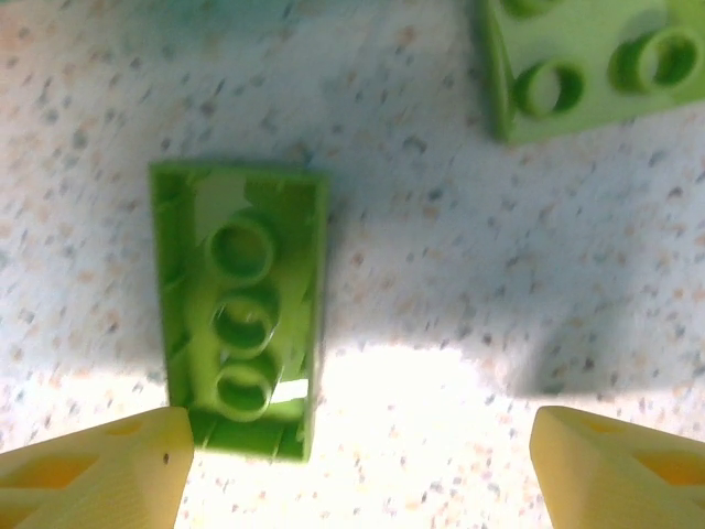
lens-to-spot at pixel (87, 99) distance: 8.6 centimetres.
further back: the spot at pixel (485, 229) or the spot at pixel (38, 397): The spot at pixel (38, 397).
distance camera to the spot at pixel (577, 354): 9.7 centimetres.
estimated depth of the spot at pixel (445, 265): 9.2 centimetres.
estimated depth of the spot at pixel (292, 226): 8.7 centimetres.
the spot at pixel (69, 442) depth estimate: 7.3 centimetres.
